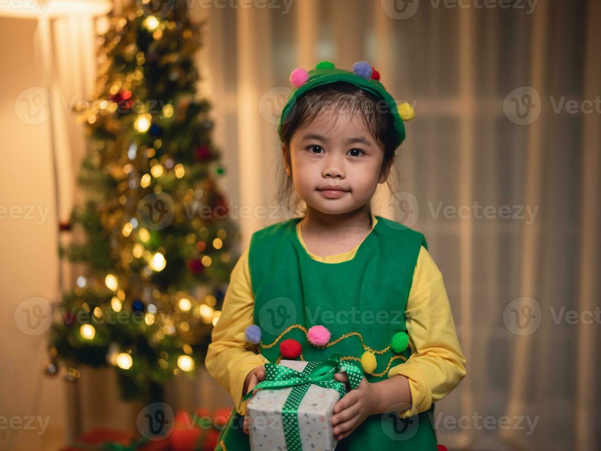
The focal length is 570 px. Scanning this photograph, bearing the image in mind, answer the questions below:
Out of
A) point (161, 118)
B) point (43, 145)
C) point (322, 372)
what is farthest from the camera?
point (43, 145)

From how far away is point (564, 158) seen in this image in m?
2.65

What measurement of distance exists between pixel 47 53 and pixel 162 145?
34.7 inches

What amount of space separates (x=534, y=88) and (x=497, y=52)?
0.24m

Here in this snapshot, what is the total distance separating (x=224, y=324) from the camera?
1448 millimetres

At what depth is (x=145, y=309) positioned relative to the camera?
242cm

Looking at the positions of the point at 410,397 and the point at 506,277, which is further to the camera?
the point at 506,277

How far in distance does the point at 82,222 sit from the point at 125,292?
0.37 meters

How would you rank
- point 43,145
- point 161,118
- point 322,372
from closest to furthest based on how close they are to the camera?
point 322,372
point 161,118
point 43,145

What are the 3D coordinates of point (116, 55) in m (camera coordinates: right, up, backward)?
(-0.77, 0.71, -2.38)

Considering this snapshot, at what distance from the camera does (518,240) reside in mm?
2743

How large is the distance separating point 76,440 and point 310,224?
6.98 feet

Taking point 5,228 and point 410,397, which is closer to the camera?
point 410,397

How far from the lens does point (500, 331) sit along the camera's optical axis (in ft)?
9.15

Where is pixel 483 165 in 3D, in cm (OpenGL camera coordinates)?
(89, 29, -275)

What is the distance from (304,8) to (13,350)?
2.25 m

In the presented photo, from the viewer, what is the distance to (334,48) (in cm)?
281

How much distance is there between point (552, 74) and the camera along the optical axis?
263 cm

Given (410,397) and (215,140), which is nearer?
(410,397)

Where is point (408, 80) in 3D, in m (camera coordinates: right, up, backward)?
(0.53, 0.71, -2.77)

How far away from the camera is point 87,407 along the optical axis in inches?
118

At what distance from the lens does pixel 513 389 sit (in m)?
2.76

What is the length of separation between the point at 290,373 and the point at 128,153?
1.53 meters
